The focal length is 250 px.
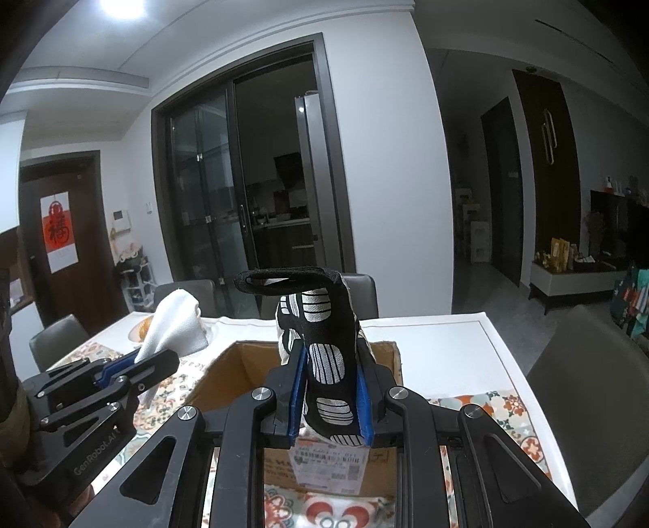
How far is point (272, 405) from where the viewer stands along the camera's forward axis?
0.244ft

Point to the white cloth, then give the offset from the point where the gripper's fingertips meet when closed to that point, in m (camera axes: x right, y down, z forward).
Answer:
(175, 325), offset (-0.110, -0.004, 0.022)

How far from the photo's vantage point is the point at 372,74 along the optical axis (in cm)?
105.1

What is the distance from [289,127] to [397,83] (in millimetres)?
2572

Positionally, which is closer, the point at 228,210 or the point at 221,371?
the point at 221,371

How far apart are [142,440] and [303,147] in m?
1.750

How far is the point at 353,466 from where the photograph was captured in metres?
0.185

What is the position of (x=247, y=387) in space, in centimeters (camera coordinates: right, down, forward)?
(-12.6, 16.9, 35.3)

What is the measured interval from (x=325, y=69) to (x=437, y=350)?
5.060 ft

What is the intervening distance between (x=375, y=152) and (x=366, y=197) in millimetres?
265

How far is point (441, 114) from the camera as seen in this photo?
1055 millimetres

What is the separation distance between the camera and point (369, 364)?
0.093 meters

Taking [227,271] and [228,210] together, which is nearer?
[228,210]

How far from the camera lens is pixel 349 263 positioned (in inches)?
58.89

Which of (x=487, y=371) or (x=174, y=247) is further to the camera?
(x=174, y=247)

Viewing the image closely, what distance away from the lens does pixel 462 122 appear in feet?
8.935

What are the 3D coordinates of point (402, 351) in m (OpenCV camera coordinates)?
(0.162, 0.153, 0.508)

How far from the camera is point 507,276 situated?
2.511 metres
